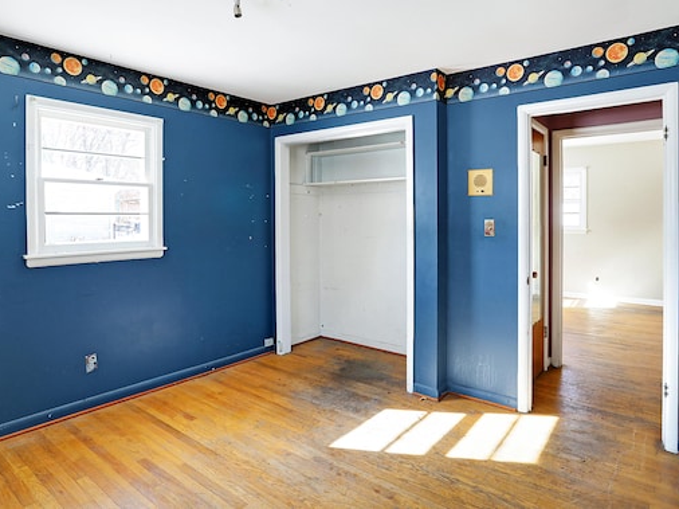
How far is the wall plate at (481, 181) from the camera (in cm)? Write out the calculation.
Opposite edges: (480, 168), (480, 196)
Actual span ≈ 20.8 cm
Span in pixels = 196 - 168 = 28 px
Focal length ≈ 430 px
Distance from the camera = focal length * actual span / span in pixels = 430 * 20.8 / 28 = 319.4 cm
